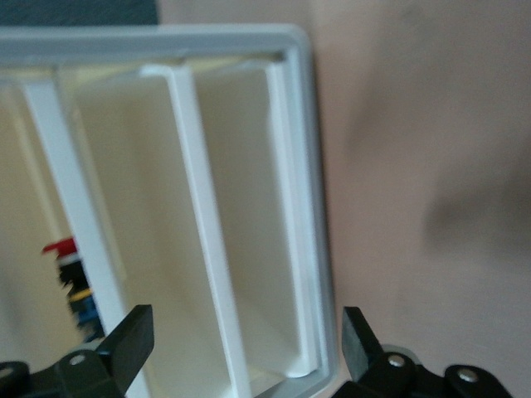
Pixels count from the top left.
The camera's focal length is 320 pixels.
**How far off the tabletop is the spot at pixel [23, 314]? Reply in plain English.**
It's 22.2 cm up.

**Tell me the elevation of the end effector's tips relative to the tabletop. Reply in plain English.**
The tips are 9.4 cm up.

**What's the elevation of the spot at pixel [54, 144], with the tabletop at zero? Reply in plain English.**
It's 15.9 cm up.

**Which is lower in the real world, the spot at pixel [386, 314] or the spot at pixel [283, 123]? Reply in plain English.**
It's the spot at pixel [386, 314].

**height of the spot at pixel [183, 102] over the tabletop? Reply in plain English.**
It's 9.2 cm up.

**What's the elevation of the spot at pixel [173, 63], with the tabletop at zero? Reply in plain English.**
Its height is 9.5 cm.

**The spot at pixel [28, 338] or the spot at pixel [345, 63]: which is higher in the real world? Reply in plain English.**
The spot at pixel [28, 338] is higher.

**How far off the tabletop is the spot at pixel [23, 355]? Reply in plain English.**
Its height is 22.6 cm.

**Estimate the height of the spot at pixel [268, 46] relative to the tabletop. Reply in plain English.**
Its height is 3.6 cm.

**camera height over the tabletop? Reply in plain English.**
It's 14.4 cm up.

